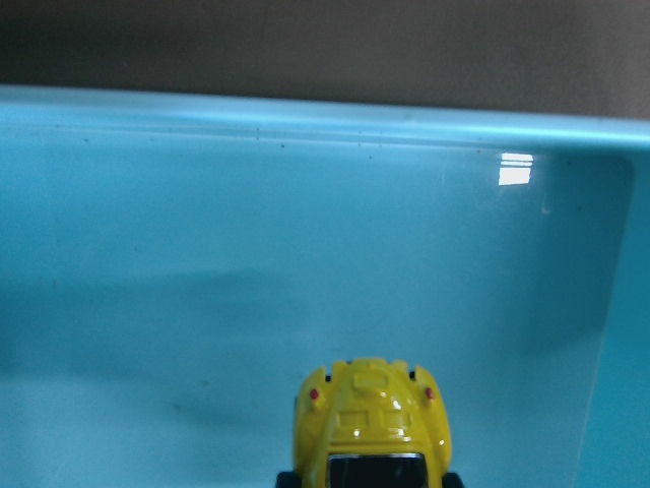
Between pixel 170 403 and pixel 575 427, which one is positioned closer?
pixel 170 403

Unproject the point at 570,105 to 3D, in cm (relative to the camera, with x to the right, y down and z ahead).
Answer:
(10.7, -6.0, 20.5)

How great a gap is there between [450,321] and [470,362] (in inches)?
0.97

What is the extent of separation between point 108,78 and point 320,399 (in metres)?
0.15

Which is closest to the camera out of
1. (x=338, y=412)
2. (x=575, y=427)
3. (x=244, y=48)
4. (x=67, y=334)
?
(x=338, y=412)

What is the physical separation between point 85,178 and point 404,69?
5.55 inches

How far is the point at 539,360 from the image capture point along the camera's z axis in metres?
0.23

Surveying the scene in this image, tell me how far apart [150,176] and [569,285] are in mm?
198

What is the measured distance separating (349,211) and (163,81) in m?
0.09

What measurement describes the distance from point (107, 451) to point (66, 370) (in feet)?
0.15

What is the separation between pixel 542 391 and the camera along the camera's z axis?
238 mm

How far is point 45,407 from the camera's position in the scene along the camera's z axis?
220 mm

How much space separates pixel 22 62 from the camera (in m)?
0.18

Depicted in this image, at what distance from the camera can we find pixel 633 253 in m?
0.22

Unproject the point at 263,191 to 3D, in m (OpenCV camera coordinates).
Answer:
(-0.027, -0.022, 0.204)

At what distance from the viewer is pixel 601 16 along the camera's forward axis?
0.20m

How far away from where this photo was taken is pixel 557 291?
0.23 metres

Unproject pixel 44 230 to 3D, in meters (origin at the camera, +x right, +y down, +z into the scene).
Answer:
(-0.121, -0.005, 0.201)

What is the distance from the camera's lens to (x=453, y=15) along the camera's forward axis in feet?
0.63

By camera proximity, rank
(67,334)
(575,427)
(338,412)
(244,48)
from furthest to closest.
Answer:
1. (575,427)
2. (67,334)
3. (244,48)
4. (338,412)

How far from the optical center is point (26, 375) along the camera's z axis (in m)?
0.21

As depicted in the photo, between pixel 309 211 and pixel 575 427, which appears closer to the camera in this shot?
pixel 309 211
